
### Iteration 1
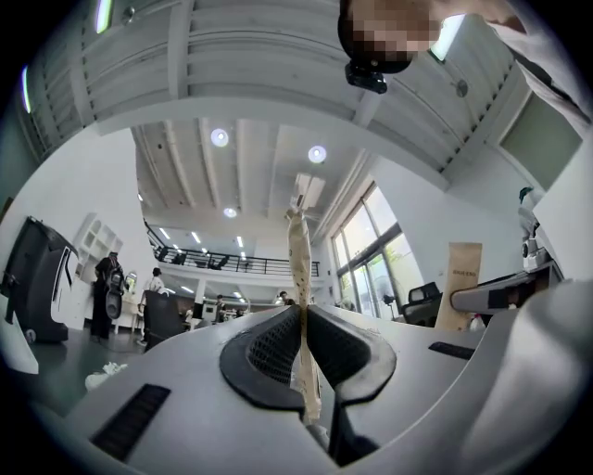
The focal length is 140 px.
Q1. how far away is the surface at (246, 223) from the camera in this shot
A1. Roughly 6.99 meters from the viewpoint.

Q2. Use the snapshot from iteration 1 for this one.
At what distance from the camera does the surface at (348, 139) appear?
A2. The camera is 1.24 meters from the surface at (348, 139).

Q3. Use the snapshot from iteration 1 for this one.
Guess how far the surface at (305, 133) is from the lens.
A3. Estimated at 3.99 meters.


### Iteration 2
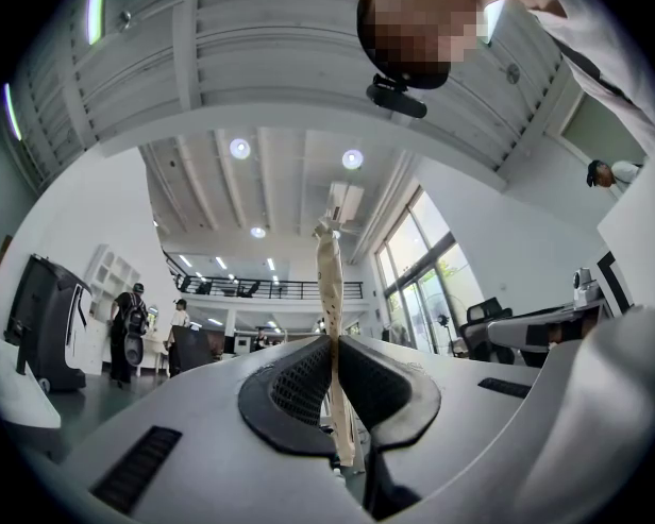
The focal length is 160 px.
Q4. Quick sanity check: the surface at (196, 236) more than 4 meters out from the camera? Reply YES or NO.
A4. YES

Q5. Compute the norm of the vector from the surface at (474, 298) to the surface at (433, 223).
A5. Just about 1.99 meters.

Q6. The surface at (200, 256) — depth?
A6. It's roughly 6.40 meters from the lens.

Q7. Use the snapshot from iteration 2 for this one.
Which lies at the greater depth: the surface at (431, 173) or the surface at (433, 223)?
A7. The surface at (433, 223) is more distant.

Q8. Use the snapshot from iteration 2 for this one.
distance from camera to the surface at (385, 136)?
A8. Roughly 1.15 meters from the viewpoint.

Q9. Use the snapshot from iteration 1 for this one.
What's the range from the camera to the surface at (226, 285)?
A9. Close to 6.03 meters.

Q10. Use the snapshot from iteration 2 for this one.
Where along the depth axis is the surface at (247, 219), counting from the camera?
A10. It's about 6.69 meters away.

